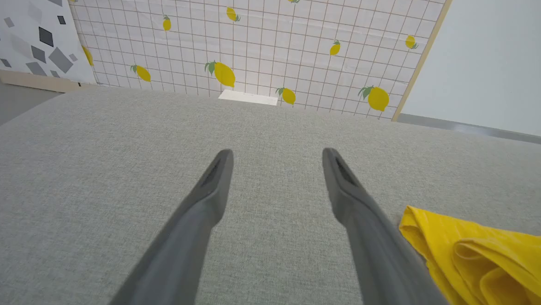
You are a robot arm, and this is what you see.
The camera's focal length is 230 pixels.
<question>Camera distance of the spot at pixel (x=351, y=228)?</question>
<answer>Roughly 0.076 m.</answer>
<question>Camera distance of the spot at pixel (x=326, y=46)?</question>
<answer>Roughly 0.734 m.</answer>
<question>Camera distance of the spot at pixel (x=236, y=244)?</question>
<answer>Roughly 0.176 m.</answer>
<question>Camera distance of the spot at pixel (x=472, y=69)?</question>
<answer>Roughly 0.875 m.</answer>
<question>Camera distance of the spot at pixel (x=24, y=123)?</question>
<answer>Roughly 0.277 m.</answer>
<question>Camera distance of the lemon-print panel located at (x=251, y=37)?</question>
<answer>Roughly 0.745 m.</answer>
